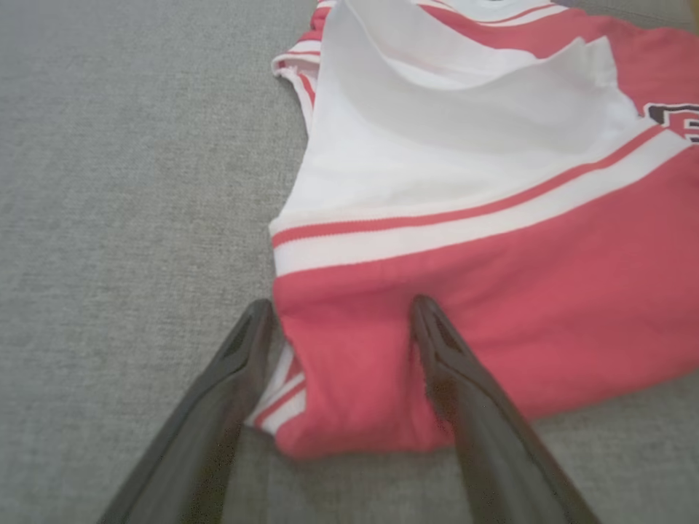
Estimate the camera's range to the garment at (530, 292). 10.2cm
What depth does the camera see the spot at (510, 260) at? 10.3cm
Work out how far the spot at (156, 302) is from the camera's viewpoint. 9.7cm
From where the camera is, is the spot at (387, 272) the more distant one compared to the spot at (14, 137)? nope
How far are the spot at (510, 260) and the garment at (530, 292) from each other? 1.1cm
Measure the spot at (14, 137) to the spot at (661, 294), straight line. 22.4cm
